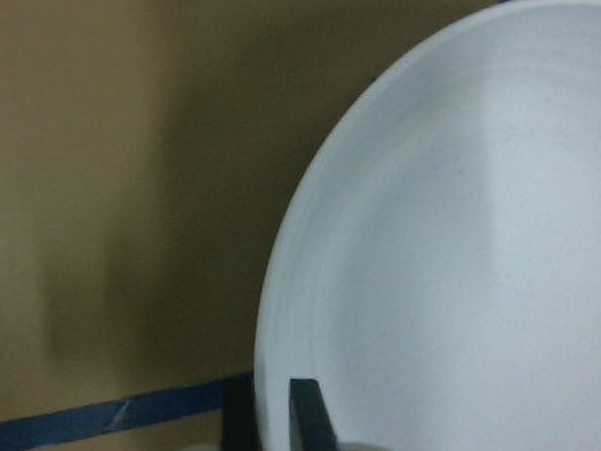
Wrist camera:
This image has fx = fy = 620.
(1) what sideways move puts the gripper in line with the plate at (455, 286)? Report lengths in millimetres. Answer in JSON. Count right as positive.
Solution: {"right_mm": 59}
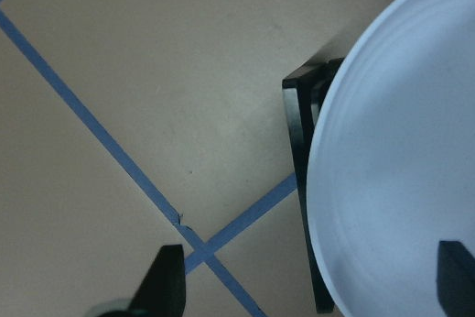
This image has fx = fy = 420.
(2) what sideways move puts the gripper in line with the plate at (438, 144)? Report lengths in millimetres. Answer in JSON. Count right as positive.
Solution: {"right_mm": 75}
